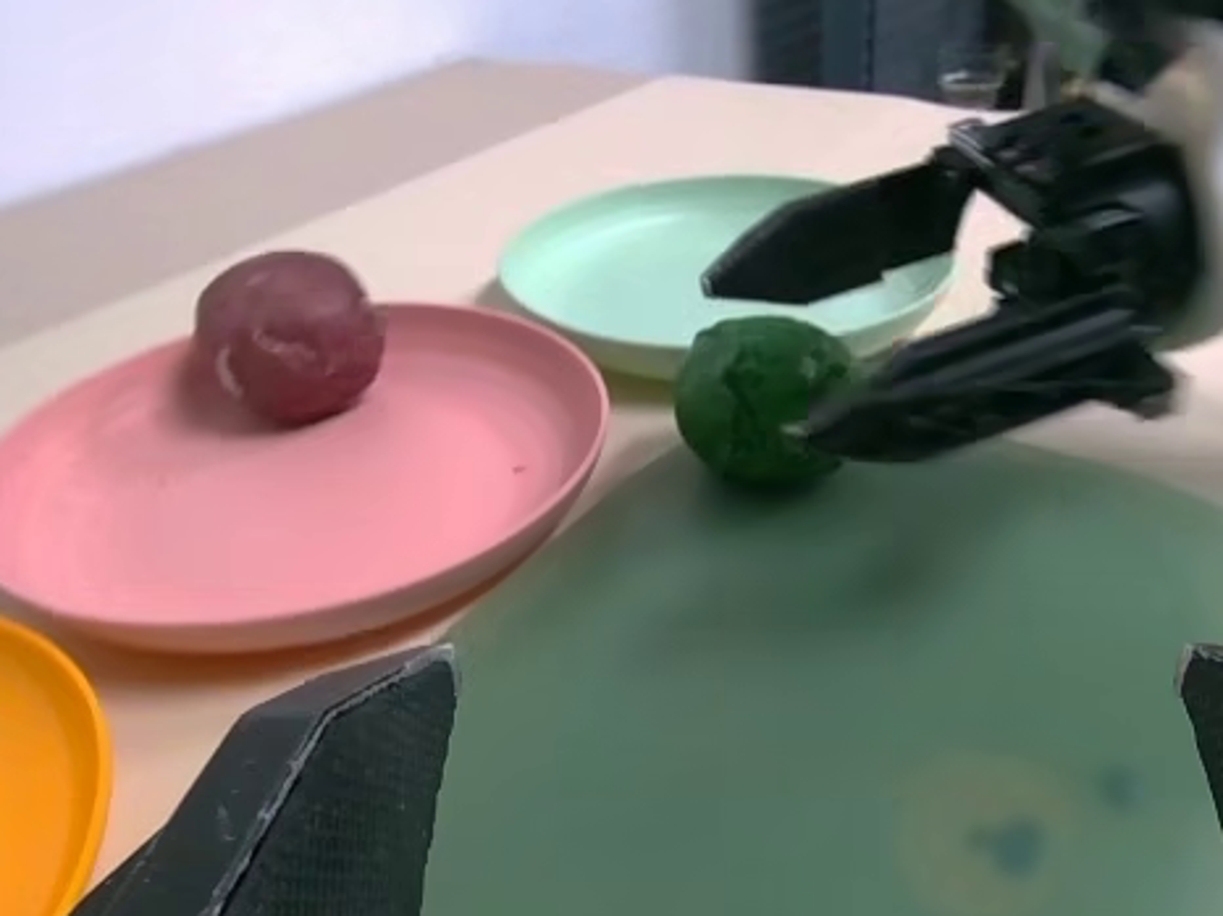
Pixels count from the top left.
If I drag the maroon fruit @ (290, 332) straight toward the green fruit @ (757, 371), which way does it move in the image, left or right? right
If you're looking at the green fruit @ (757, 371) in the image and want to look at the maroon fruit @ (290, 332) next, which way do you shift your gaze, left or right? left
